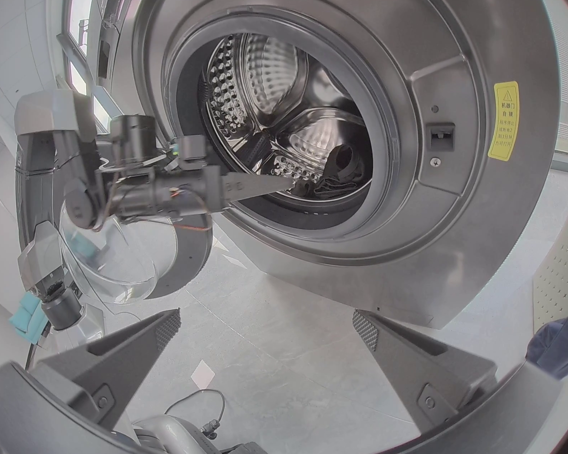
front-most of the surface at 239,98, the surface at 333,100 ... the surface at 333,100
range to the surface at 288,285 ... 62.0 cm
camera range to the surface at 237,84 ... 42.5 cm
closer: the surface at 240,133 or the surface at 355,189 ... the surface at 355,189
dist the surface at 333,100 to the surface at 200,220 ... 40.2 cm
